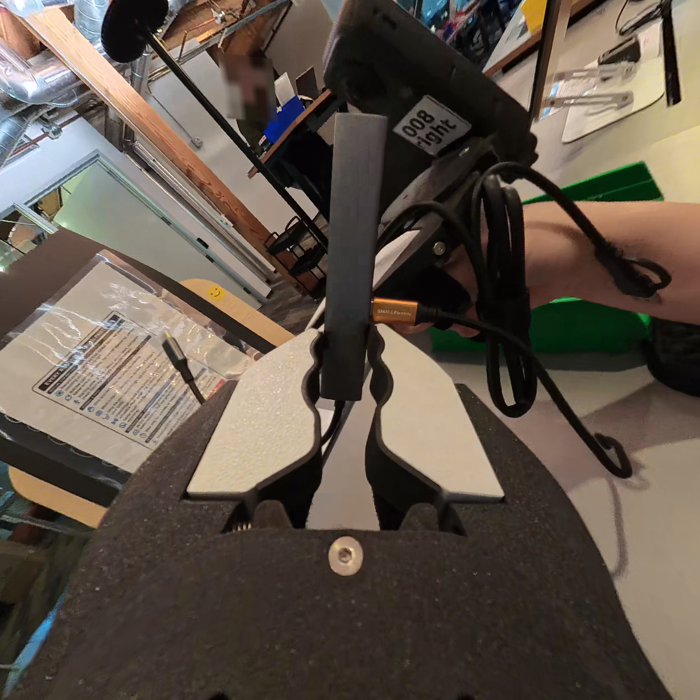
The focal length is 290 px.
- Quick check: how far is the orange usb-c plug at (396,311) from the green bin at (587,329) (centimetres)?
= 28.5
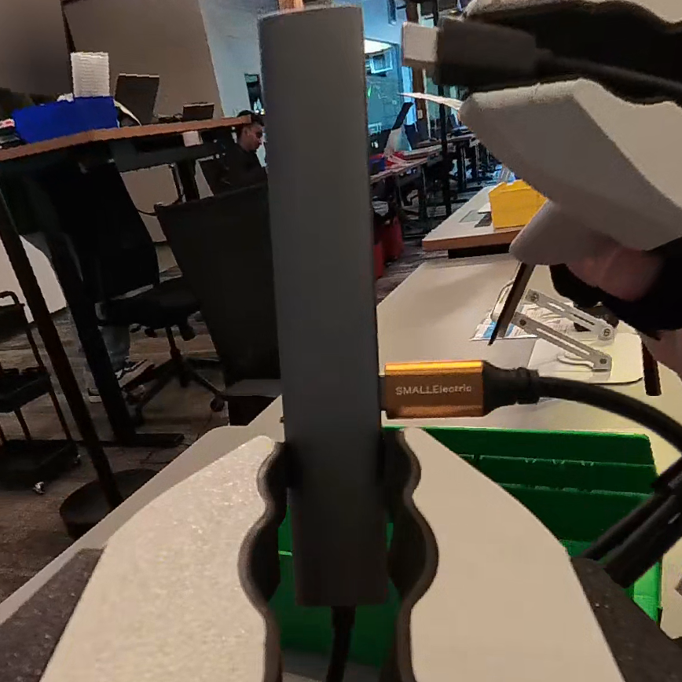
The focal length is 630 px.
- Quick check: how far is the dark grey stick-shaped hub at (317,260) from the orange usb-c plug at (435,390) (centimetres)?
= 3.6
